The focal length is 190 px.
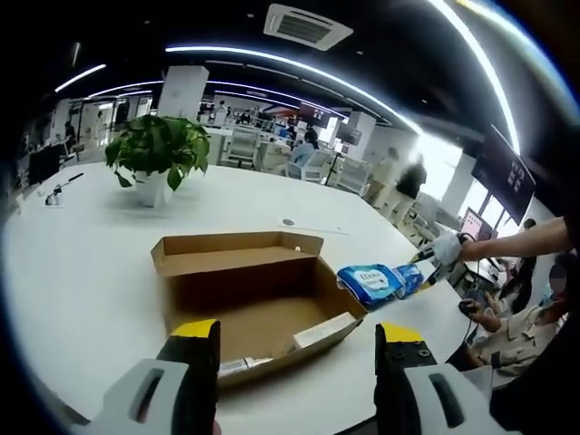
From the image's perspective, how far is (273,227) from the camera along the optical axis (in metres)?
0.603

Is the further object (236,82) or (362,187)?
(236,82)

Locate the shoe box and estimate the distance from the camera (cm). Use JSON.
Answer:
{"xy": [246, 290], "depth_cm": 32.2}

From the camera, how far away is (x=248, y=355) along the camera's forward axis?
24.7cm

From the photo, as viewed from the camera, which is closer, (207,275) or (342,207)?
(207,275)

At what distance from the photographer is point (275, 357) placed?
25.9cm

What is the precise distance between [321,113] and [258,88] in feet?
11.431

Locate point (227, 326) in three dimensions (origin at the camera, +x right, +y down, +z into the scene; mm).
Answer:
(-120, 152, 279)

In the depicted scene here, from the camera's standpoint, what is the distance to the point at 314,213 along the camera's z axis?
78.8 cm

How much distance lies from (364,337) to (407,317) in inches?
6.85

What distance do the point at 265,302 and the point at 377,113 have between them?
607.7 cm

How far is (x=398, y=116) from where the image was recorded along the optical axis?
11.944 ft

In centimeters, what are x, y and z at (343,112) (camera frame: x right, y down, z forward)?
(146.1, -407.9, 525.7)

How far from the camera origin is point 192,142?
0.480m

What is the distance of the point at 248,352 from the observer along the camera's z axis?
25.2 cm

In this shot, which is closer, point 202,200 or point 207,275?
point 207,275

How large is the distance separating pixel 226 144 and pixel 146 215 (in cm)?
288.0

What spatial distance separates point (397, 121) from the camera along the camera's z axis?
14.142 feet
